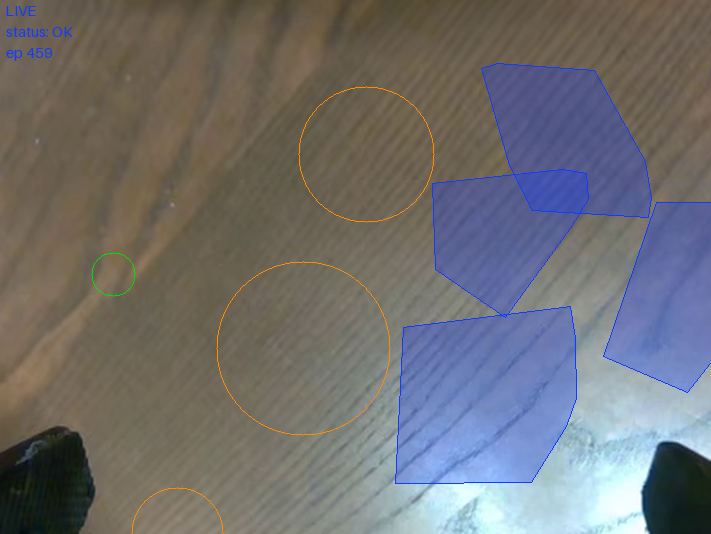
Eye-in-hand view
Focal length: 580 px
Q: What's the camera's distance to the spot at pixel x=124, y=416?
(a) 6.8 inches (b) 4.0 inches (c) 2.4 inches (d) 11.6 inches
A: (d) 11.6 inches
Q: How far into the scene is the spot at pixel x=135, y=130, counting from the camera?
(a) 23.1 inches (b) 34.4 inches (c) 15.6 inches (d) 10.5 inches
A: (d) 10.5 inches
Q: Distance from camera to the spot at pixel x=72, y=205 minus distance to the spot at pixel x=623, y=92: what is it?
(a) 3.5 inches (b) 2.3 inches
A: (b) 2.3 inches
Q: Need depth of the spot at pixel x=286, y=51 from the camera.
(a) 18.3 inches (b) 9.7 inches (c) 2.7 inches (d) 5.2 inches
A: (b) 9.7 inches
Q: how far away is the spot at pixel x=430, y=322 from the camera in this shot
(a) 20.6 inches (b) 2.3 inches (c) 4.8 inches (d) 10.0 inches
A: (d) 10.0 inches
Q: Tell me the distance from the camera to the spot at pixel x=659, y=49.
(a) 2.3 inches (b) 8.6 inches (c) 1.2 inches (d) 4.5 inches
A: (b) 8.6 inches
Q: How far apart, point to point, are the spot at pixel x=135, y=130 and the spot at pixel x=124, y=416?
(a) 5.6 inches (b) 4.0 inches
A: (a) 5.6 inches
